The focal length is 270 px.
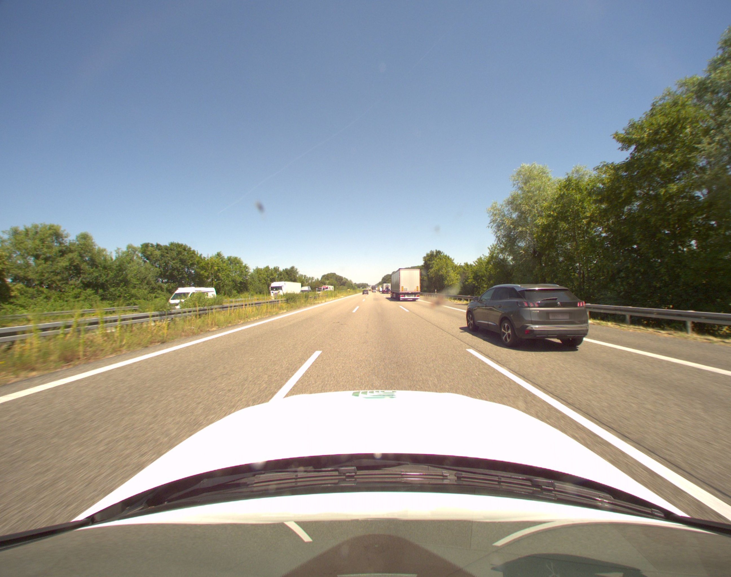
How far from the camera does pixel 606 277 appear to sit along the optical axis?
1538 cm

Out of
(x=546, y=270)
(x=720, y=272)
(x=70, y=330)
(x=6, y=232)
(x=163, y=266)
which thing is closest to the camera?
(x=70, y=330)

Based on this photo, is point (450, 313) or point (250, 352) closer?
point (250, 352)

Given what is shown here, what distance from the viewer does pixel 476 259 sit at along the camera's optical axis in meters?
36.7

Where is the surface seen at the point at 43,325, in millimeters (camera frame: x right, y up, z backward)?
(-7261, -854, -6070)

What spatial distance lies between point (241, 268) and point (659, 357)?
68.6 metres

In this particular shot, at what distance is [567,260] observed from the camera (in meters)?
20.3

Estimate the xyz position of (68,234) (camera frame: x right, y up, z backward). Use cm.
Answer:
(-3233, 556, -2930)

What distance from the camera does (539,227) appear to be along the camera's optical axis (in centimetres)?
1849

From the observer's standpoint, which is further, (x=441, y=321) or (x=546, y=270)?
(x=546, y=270)

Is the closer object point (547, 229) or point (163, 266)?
point (547, 229)

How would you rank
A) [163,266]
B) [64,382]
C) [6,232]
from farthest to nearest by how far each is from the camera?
1. [163,266]
2. [6,232]
3. [64,382]

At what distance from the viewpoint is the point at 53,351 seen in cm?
595

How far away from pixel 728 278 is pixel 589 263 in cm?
624

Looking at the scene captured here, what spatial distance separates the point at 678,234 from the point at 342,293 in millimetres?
55166

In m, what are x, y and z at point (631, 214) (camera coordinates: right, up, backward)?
(12.77, 3.51, -13.41)

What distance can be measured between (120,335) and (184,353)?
3.40 m

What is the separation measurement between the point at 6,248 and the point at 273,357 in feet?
120

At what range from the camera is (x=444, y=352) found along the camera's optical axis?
6.41 m

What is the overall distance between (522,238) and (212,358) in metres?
22.1

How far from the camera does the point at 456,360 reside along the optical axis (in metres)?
5.74

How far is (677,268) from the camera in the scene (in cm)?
1153

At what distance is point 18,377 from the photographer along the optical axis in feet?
16.5
